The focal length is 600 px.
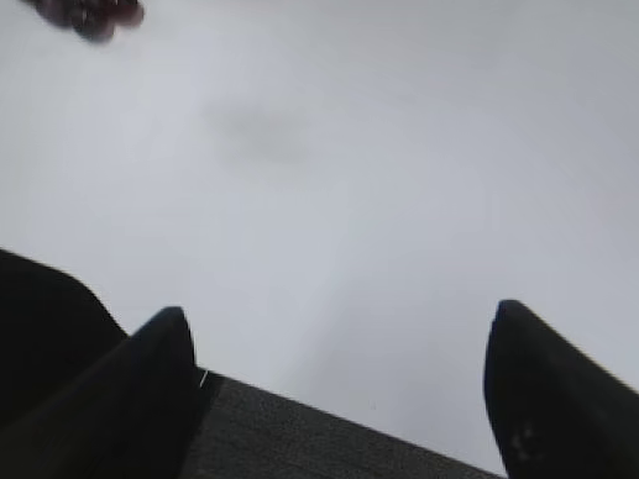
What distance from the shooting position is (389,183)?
31.1cm

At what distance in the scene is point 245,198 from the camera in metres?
0.309

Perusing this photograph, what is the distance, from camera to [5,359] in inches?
12.26

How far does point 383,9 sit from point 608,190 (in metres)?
0.151

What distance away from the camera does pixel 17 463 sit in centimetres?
7.2

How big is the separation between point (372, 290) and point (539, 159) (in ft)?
0.364

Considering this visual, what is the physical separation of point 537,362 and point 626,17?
28.1 cm

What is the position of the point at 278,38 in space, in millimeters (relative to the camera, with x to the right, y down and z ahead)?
(-20, -101, 305)

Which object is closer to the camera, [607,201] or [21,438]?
[21,438]

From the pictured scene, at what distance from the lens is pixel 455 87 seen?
0.308 metres

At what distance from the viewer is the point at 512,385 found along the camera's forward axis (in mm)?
108

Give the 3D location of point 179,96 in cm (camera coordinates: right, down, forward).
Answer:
(-6.9, -7.1, 30.5)

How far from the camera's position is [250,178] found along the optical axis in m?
0.309

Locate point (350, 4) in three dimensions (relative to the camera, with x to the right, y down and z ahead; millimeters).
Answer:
(16, -119, 305)

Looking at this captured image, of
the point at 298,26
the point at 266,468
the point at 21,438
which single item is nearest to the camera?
the point at 21,438

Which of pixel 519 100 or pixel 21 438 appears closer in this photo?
pixel 21 438

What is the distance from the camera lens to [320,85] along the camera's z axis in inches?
12.07

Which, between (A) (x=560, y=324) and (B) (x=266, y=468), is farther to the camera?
(B) (x=266, y=468)

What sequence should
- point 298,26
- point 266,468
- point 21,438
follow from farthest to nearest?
point 266,468, point 298,26, point 21,438

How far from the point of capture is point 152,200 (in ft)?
1.010

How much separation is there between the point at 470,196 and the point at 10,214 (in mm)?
229

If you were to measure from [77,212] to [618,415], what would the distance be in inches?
11.03

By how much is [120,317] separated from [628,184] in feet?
0.889
